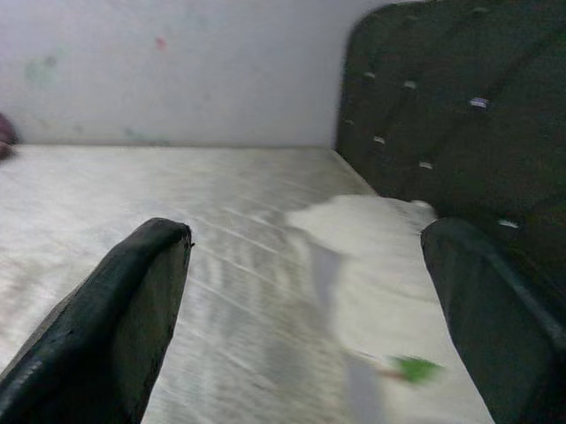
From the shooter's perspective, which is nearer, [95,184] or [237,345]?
[237,345]

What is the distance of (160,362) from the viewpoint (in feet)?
0.268

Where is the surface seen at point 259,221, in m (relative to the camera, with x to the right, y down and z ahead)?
(-0.064, 0.032, 0.929)

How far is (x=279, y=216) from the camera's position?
959mm

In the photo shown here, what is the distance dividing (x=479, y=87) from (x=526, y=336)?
76.8cm

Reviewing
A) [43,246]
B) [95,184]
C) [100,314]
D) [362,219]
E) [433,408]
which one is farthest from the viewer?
[95,184]

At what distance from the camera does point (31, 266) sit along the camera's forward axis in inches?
28.14

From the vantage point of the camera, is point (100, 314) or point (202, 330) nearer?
point (100, 314)

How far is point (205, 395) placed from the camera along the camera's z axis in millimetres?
490

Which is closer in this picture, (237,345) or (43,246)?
(237,345)

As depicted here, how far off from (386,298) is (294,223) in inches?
12.28

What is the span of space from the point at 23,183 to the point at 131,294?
123.3cm

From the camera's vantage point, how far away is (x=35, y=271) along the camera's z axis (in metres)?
0.702

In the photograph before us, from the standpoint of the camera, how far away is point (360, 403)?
1.388 feet

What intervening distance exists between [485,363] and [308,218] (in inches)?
26.22

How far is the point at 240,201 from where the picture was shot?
1.026 metres

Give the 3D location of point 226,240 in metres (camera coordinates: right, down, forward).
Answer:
(-0.134, 0.074, 0.839)

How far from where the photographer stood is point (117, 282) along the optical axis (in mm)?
64

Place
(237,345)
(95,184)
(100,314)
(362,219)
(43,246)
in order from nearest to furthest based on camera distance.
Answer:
(100,314) → (237,345) → (362,219) → (43,246) → (95,184)

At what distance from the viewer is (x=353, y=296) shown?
0.510 meters

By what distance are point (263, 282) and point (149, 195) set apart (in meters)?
0.497

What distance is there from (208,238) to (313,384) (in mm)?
436

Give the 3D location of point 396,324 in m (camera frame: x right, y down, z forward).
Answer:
(0.139, 0.143, 0.445)
